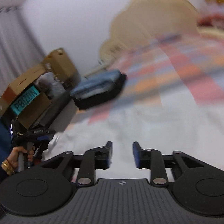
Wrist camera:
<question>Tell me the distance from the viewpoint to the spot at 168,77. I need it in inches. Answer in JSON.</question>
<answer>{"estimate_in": 20.3}</answer>
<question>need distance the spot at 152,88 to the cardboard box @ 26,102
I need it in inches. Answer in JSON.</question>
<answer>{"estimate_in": 49.2}</answer>
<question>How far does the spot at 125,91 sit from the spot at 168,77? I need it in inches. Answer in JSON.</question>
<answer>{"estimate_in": 8.5}</answer>
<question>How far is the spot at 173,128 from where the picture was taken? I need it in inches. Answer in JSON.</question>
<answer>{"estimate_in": 10.8}</answer>
